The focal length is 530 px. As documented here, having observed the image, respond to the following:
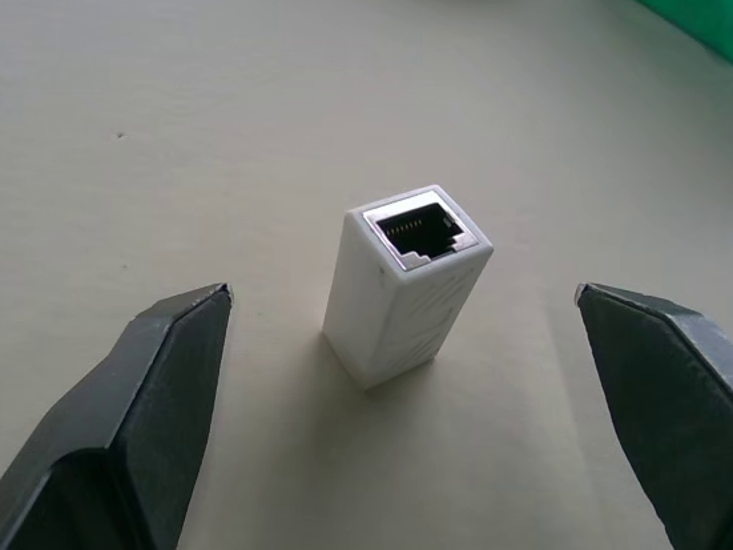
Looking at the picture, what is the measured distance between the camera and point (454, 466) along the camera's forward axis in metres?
0.10

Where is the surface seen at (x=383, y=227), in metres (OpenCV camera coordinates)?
(0.003, -0.008, 0.091)

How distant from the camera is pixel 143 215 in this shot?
0.12m

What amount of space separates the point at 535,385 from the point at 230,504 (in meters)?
0.07

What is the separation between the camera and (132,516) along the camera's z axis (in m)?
0.06

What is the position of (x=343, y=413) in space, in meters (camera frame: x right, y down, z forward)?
(-0.004, 0.027, 0.102)

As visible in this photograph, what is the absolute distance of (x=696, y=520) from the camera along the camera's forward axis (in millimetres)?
69

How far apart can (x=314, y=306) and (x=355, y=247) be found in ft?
0.09

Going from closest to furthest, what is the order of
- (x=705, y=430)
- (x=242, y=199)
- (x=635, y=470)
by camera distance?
1. (x=705, y=430)
2. (x=635, y=470)
3. (x=242, y=199)

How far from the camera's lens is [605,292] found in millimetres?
100

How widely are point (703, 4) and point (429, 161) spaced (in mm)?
185

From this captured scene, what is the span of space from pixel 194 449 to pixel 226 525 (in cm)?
1.3

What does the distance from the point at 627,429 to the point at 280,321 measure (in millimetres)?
69

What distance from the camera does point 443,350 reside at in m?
0.12

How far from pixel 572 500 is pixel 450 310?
4.1cm

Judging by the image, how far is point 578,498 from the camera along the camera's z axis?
9.6 centimetres

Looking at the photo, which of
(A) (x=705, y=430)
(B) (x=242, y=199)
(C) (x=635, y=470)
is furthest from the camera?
(B) (x=242, y=199)

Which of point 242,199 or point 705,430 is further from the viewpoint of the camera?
point 242,199

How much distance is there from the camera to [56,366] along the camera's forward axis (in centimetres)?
9.5

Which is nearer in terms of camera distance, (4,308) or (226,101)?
(4,308)

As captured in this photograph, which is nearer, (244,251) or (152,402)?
(152,402)

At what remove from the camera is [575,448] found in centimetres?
10.3

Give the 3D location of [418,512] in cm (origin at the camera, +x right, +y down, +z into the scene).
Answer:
(0.9, 4.2, 9.1)
